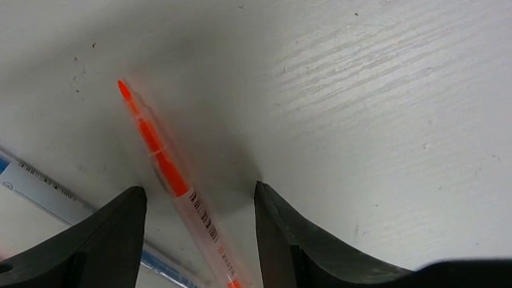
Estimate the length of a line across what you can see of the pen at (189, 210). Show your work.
True size: about 1.1 cm
Edges: (180, 216), (204, 203)
Apparent size = sqrt((204 - 180)^2 + (216 - 203)^2) = 27 px
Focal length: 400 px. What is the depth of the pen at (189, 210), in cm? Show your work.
Distance = focal length * true size / apparent size = 400 * 1.1 / 27 = 16.3 cm
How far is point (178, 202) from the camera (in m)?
0.149
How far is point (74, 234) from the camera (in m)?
0.095
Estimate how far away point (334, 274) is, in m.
0.066
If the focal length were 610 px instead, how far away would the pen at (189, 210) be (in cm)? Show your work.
Distance = focal length * true size / apparent size = 610 * 1.1 / 27 = 24.9 cm
